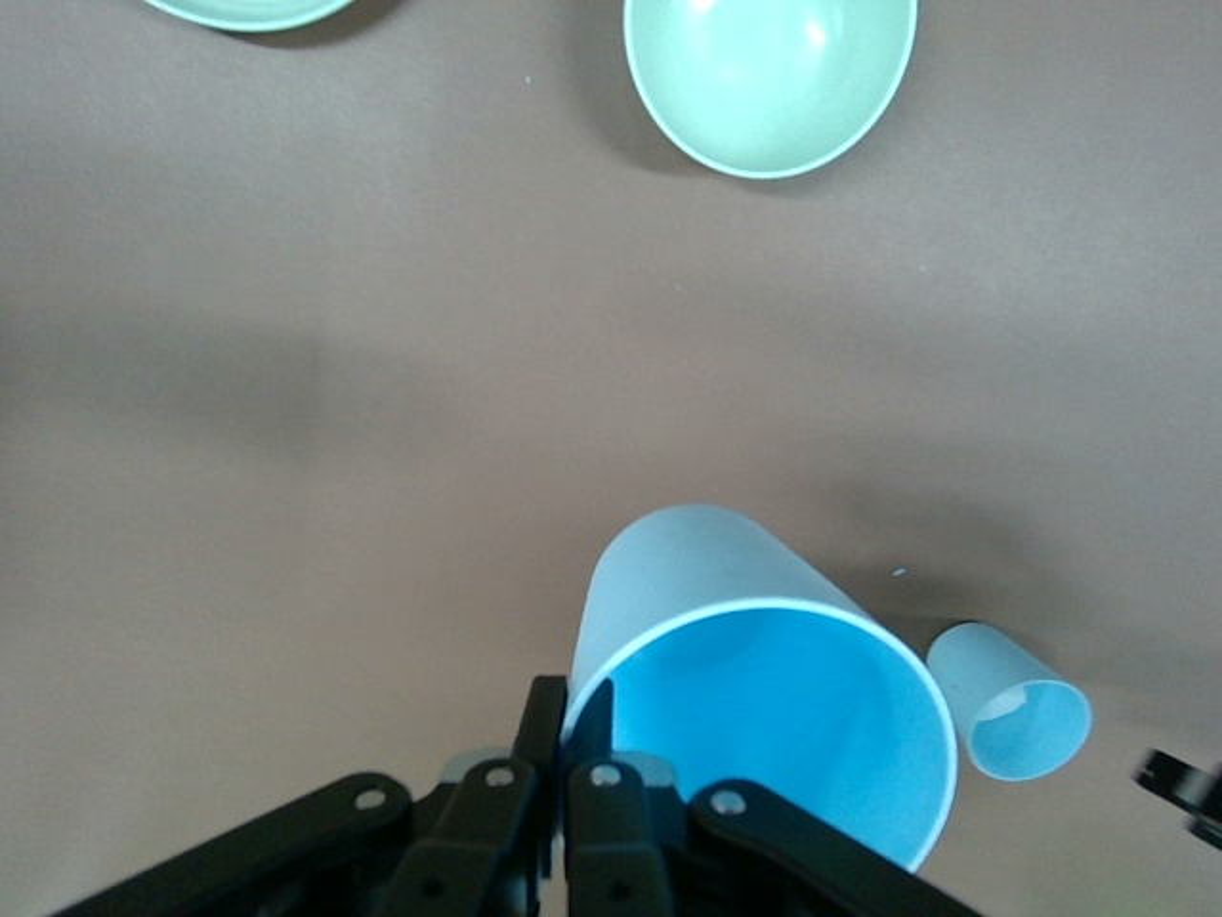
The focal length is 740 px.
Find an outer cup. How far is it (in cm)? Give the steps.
Location: (1020, 717)
Opposite edges: (966, 750), (1034, 657)
Span in pixels = √((1034 - 966)² + (750 - 657)²) = 115 px
True span ≈ 7.2 cm
Depth = focal length · true span / span in pixels = 740 · 7.2 / 115 = 46.3 cm
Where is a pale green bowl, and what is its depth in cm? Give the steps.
Location: (760, 86)
Opposite edges: (638, 89), (896, 89)
Span in pixels = 896 - 638 = 258 px
True span ≈ 12.2 cm
Depth = focal length · true span / span in pixels = 740 · 12.2 / 258 = 35.0 cm
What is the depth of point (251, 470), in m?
0.452
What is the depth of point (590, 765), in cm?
12.1
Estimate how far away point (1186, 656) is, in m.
0.538
